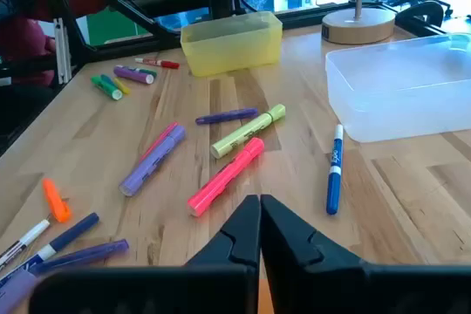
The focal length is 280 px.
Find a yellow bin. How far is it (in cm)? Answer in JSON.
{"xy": [234, 43], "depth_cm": 51.2}
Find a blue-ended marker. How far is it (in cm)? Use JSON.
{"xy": [335, 174], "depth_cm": 27.8}
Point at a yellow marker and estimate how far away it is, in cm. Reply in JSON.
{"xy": [118, 82], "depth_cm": 56.0}
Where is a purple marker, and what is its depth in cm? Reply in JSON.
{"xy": [131, 184], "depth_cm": 30.4}
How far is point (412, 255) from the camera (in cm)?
21.6
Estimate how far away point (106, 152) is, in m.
0.386
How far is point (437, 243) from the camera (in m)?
0.220
